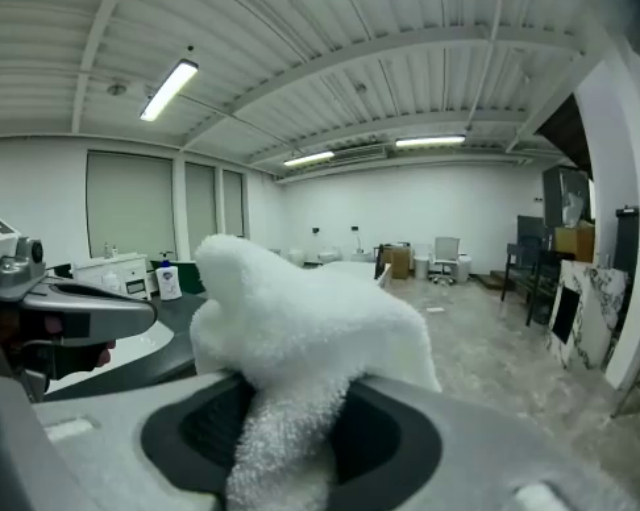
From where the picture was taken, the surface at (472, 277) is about 162.0 inches away.
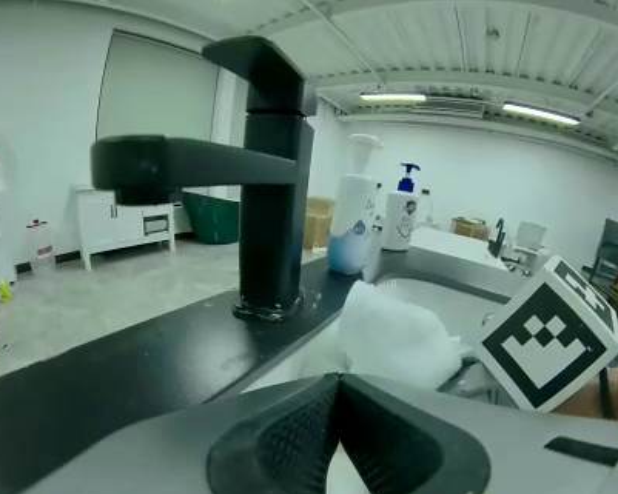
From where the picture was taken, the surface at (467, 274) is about 13.7 inches away.
